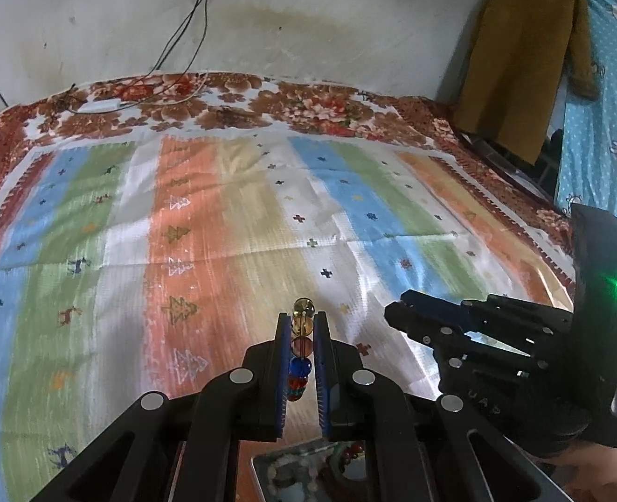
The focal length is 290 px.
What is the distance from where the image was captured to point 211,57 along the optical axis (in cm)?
79.0

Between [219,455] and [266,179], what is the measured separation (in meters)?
0.512

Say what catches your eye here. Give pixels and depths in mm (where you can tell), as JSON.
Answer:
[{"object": "striped blanket", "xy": [203, 248], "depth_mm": 369}, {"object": "floral sheet", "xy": [297, 108], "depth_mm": 850}, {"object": "metal tray", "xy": [259, 481]}]

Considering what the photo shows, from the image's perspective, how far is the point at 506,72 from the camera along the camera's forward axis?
80.4 cm

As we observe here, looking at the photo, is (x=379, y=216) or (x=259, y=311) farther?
(x=379, y=216)

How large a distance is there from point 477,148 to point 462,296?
0.925 m

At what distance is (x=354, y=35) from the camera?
2.889 ft

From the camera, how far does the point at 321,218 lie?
1.529 feet

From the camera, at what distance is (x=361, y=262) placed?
41.3 cm

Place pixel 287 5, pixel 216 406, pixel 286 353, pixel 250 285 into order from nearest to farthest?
1. pixel 216 406
2. pixel 286 353
3. pixel 250 285
4. pixel 287 5

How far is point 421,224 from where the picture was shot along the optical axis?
0.540m

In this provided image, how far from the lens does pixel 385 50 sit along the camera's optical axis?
95.7 cm

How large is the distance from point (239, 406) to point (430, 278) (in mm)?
416

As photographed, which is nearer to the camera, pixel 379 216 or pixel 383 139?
pixel 379 216

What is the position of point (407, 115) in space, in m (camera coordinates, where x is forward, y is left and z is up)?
(1.021, -0.404, 0.549)

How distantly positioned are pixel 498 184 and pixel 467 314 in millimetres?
964

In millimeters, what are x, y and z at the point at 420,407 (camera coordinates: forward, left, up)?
(70, -33, -45)

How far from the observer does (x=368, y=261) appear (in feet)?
1.374
